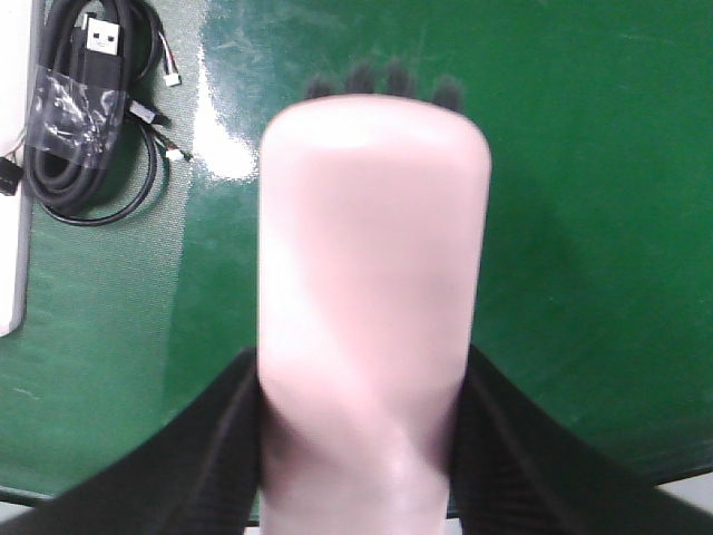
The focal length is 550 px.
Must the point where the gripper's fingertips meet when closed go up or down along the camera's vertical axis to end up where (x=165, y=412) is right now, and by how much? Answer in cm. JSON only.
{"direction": "down", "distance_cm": 5.4}

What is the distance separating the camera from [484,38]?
0.833ft

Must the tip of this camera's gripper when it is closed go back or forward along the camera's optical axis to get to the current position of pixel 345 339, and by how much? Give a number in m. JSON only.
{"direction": "back", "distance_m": 0.021}

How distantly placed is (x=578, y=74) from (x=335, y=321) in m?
0.210

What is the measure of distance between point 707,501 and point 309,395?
0.918 feet

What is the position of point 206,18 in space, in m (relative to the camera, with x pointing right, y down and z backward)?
(-0.069, -0.106, -0.255)

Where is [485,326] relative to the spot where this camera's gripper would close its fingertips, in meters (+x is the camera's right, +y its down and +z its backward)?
(0.064, 0.008, -0.156)

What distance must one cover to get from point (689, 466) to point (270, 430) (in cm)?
27.2

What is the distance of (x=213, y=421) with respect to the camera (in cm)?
9.0

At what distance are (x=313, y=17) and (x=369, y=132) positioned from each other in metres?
0.186

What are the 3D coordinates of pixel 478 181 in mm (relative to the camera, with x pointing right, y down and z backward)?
(22, -12, -99)

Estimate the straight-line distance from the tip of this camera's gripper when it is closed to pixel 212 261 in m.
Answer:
0.170

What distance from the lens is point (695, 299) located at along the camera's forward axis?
0.273 m

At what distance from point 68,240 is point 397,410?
0.780 ft

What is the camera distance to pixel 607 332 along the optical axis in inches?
10.86

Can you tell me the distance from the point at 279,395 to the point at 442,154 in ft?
0.178

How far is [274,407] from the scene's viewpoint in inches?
4.20

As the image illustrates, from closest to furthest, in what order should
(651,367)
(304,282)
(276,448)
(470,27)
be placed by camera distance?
1. (276,448)
2. (304,282)
3. (470,27)
4. (651,367)

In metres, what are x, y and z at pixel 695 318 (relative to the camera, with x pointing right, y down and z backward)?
(0.167, 0.034, -0.274)

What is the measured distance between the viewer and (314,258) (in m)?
0.097

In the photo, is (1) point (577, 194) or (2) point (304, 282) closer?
(2) point (304, 282)

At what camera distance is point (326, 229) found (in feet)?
0.313

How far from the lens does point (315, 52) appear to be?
0.842 ft

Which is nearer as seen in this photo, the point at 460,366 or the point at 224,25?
the point at 460,366

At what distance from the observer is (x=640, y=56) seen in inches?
9.99

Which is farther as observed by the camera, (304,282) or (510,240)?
(510,240)

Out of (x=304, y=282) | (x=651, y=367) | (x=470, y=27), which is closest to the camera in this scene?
(x=304, y=282)
